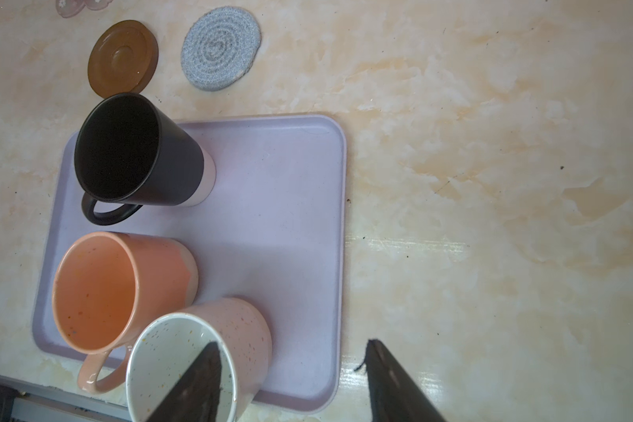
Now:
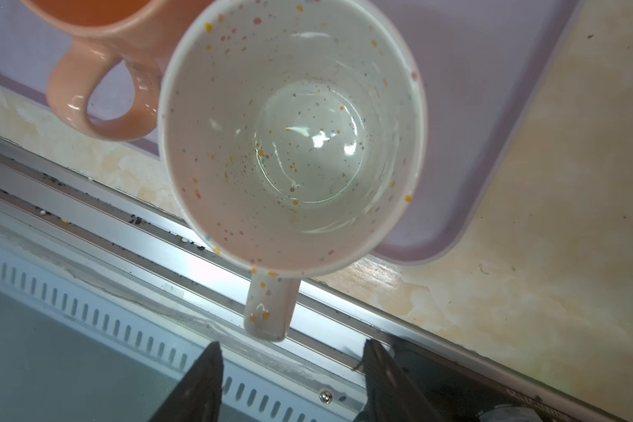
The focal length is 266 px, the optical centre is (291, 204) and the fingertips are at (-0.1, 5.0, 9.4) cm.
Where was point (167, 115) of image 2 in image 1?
[129, 382]
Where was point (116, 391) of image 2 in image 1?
out of view
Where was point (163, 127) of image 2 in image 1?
[127, 390]
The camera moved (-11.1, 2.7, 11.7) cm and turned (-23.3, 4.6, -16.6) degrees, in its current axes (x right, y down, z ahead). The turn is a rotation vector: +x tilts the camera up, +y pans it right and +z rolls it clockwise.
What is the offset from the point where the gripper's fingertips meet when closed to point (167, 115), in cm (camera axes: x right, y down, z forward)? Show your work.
Match in image 1: (129, 382)
Lens distortion: small, but non-square pixels can throw off triangulation
Depth by eye: about 9.2 cm
Right of the camera: about -4.3 cm
Down from the camera: about -2.9 cm
Offset = (right, down, depth) - fingertips = (-4.3, -2.9, 9.2) - (-0.1, 5.0, 9.4) = (-4.2, -7.9, -0.2) cm
Between the fingers? no
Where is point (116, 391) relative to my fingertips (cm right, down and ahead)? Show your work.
Match in image 1: out of view, so can't triangulate
Depth by eye: about 24.8 cm
Right of the camera: about -16.4 cm
Down from the camera: about 16.4 cm
Offset = (right, down, depth) - fingertips = (-16.4, 16.4, 24.8) - (-0.1, 5.0, 9.4) = (-16.3, 11.4, 15.4) cm
Between the fingers? no
